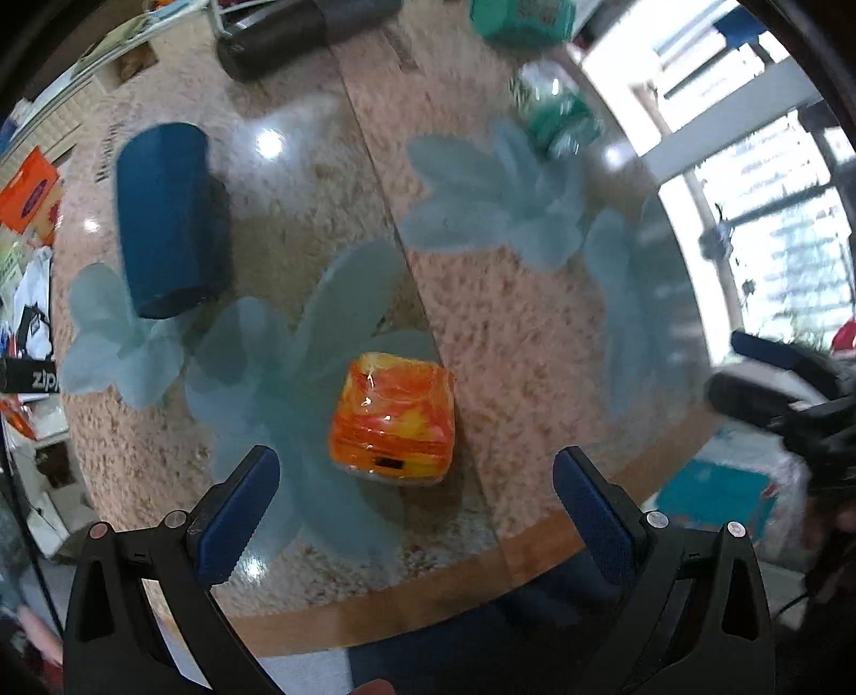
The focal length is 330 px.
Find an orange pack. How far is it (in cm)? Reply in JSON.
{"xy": [393, 424], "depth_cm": 14.4}
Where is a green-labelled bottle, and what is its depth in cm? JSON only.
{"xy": [559, 115], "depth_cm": 18.9}
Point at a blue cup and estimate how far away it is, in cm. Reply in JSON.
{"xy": [162, 219], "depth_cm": 12.9}
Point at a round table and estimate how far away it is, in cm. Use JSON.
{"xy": [513, 332], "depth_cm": 22.3}
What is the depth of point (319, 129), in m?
0.204
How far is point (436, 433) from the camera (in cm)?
14.6
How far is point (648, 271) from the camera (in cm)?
25.8
